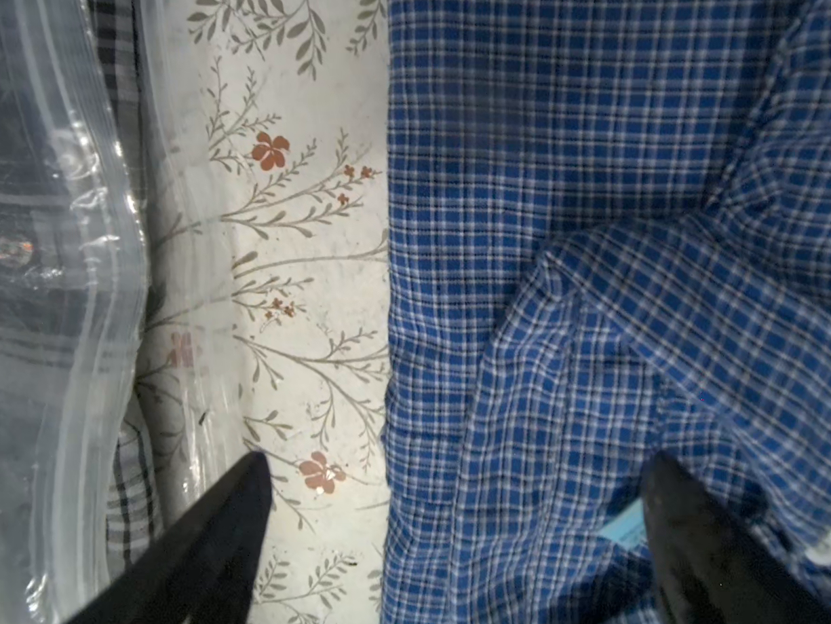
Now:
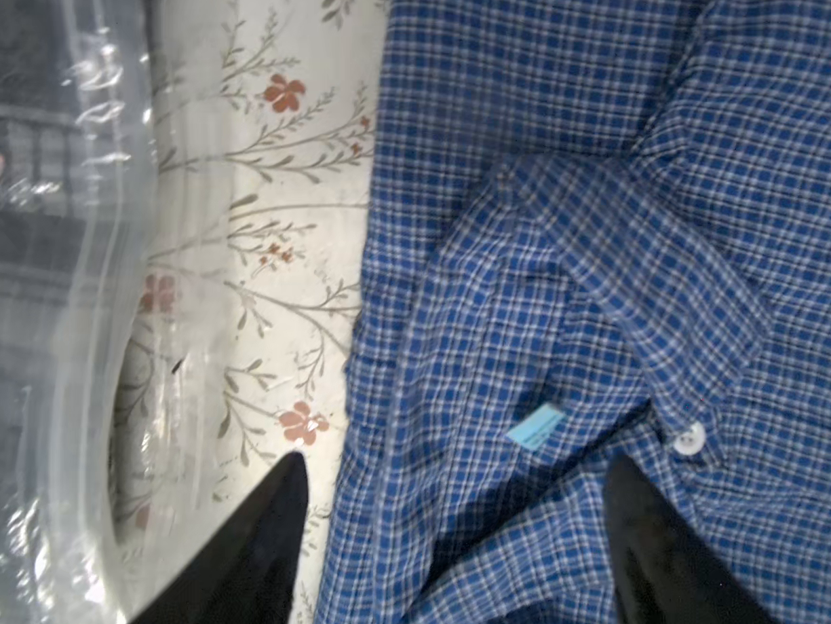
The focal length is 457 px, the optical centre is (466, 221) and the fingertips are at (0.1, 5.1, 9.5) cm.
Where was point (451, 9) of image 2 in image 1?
[453, 53]
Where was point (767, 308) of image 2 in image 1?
out of view
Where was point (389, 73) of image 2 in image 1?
[394, 129]
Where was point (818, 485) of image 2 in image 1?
out of view
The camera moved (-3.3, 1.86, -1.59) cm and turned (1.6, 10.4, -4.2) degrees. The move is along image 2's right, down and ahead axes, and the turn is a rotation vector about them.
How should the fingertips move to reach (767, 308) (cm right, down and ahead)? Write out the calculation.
Match in image 1: out of view, so can't triangulate
Estimated depth ≈ 15.9 cm
Right of the camera ≈ 10.5 cm
Down from the camera ≈ 2.8 cm
From the fingertips = (right, down, depth) − fingertips = (10.5, 2.8, 15.9) − (0.1, 5.1, 9.5) = (10.4, -2.3, 6.4) cm
Between the fingers? no
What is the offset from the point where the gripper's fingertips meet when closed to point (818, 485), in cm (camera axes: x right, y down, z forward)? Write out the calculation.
Match in image 1: out of view, so can't triangulate
Estimated depth ≈ 16.9 cm
Right of the camera ≈ 13.1 cm
Down from the camera ≈ 9.1 cm
From the fingertips = (right, down, depth) − fingertips = (13.1, 9.1, 16.9) − (0.1, 5.1, 9.5) = (13.0, 4.0, 7.4) cm
Between the fingers? no
